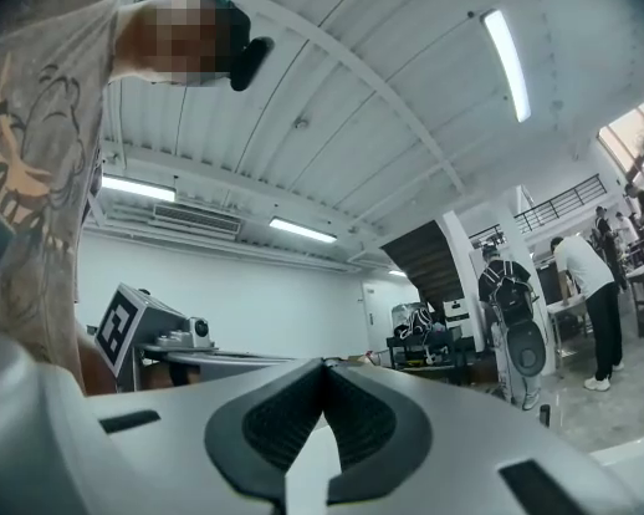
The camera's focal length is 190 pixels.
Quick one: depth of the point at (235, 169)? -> 1.99 m.
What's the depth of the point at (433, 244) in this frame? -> 3.61 m.
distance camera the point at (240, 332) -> 2.96 m.
